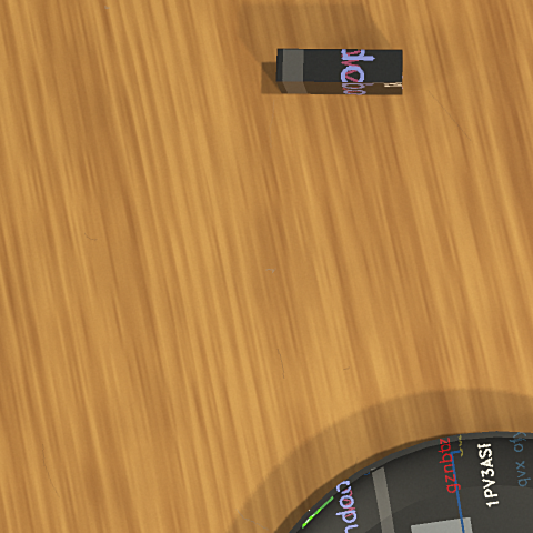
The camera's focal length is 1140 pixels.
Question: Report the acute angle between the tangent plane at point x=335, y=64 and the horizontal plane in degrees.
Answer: 0 deg

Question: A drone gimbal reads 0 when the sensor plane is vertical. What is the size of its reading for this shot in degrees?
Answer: 81 deg

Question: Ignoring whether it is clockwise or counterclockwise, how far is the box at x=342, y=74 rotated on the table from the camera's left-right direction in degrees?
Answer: 2 deg

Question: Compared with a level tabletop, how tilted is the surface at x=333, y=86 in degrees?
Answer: 89 deg

